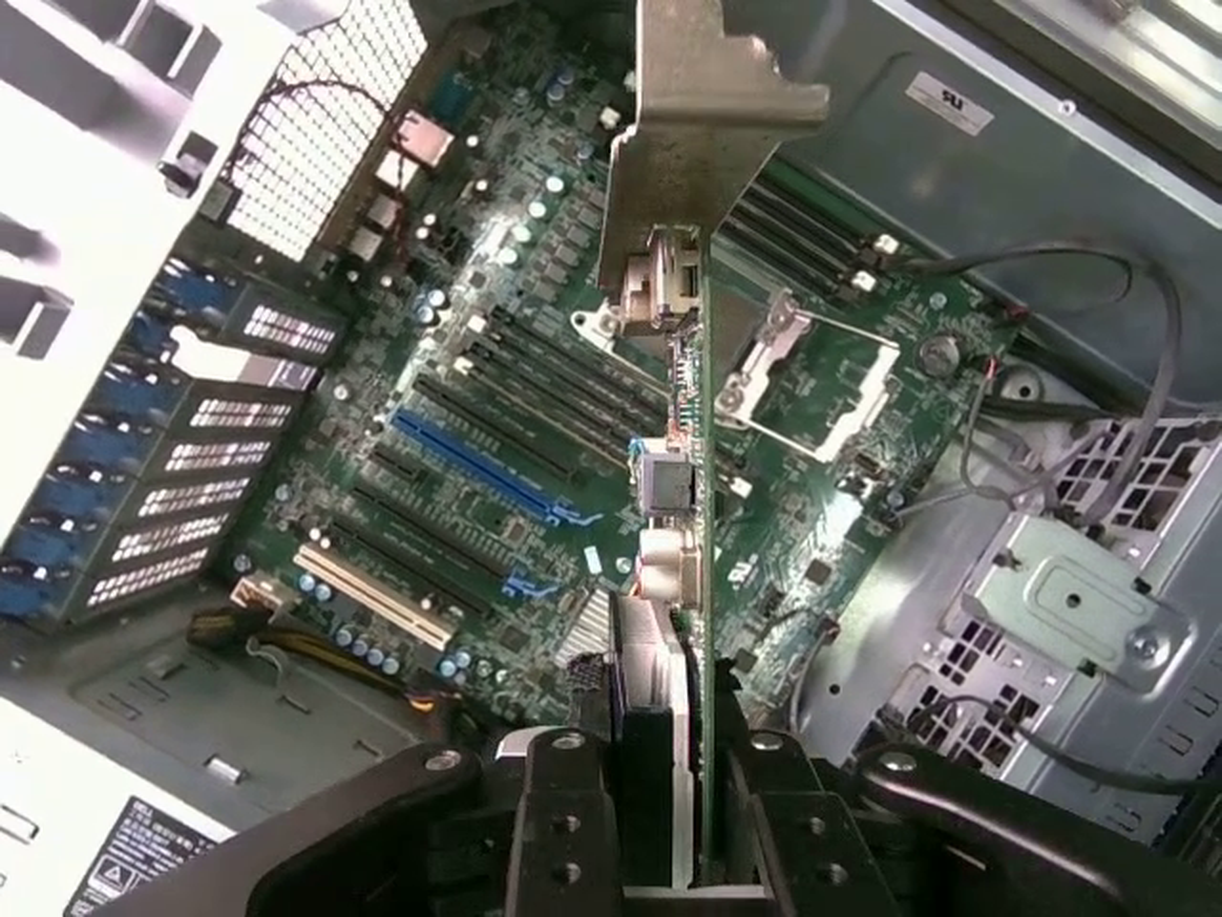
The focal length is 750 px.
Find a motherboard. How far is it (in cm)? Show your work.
Pixel: (451, 516)
Endpoints: (349, 276), (859, 581)
Span in pixels = sqrt((859 - 349)^2 + (581 - 276)^2) = 594 px
Actual span ≈ 29.8 cm
Distance from the camera = focal length * actual span / span in pixels = 750 * 29.8 / 594 = 37.6 cm
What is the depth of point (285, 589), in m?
0.374
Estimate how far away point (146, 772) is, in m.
0.242
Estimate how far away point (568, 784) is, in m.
0.095
